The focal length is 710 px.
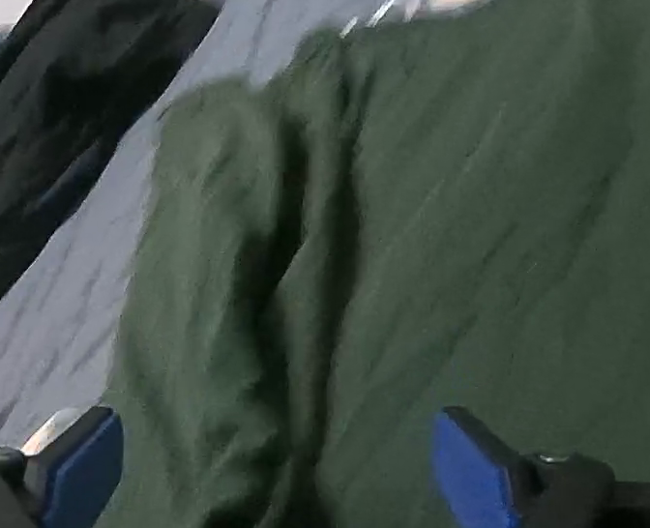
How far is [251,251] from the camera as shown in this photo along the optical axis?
0.297m

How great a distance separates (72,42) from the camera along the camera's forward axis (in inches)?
25.05

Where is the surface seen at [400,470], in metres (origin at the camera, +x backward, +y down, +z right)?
(-0.224, 0.066, 0.025)

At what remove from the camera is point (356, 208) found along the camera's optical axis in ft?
1.003

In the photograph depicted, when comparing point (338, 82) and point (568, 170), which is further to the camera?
point (338, 82)

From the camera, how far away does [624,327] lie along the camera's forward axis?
19.8 centimetres

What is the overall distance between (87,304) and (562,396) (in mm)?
378

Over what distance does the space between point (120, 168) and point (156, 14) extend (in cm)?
19.1

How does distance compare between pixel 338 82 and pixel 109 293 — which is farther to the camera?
pixel 109 293

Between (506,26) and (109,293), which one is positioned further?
(109,293)

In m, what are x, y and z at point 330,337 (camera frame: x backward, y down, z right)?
(-0.277, 0.028, 0.002)

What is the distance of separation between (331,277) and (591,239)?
0.108 meters

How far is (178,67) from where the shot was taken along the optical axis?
0.676m

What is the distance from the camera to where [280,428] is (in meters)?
0.249

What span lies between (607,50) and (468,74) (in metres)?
0.072

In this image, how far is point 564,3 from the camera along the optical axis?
27.1 centimetres

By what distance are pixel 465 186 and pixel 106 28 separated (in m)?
0.530

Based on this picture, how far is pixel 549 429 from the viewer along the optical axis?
0.652ft

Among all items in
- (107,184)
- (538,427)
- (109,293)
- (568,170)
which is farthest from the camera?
(107,184)

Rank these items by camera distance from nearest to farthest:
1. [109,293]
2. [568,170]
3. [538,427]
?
[538,427]
[568,170]
[109,293]

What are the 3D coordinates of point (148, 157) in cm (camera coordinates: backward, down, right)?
(-57.8, -8.8, -14.5)

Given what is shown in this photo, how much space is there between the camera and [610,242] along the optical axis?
0.701 feet

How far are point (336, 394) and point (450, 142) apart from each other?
0.356 ft
